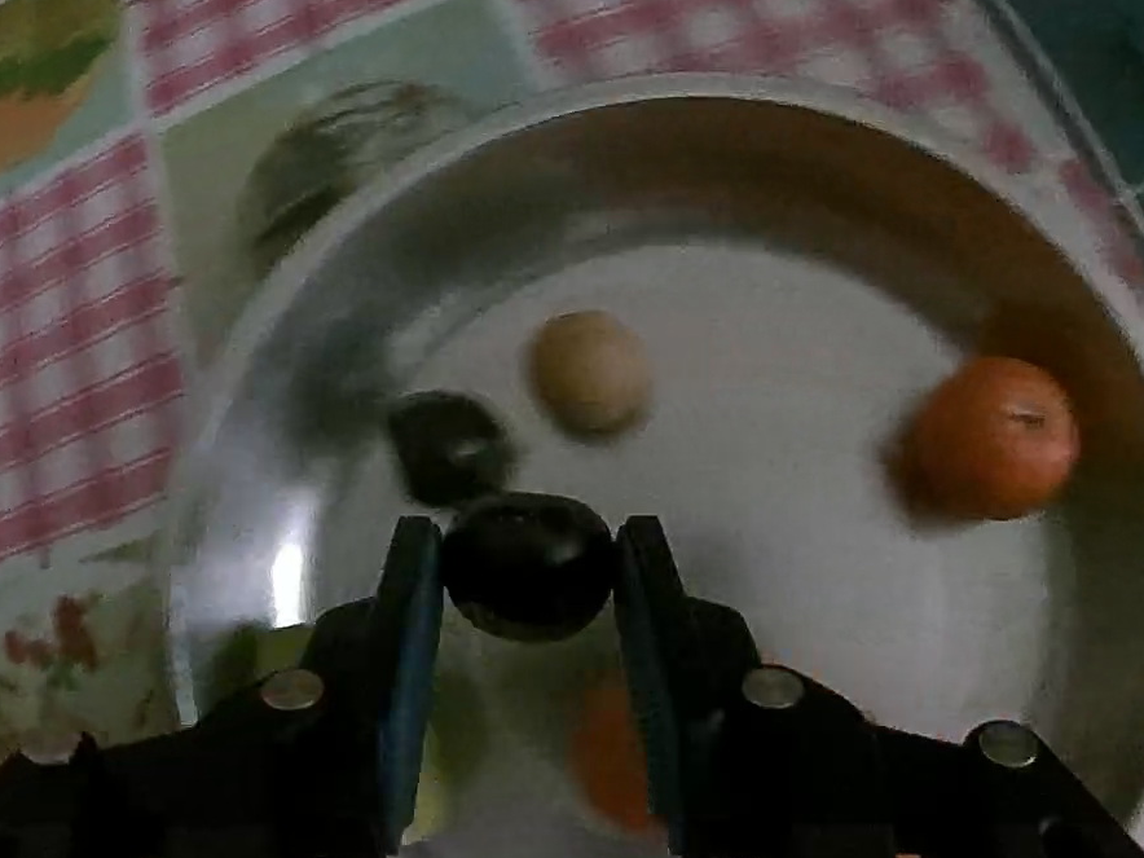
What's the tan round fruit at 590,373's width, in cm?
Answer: Roughly 2.6cm.
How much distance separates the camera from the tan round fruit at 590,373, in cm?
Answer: Roughly 16.6cm.
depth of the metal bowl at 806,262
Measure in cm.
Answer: About 18.3cm.
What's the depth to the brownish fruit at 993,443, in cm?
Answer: About 14.1cm.
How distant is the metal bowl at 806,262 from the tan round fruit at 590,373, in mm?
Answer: I get 63mm.
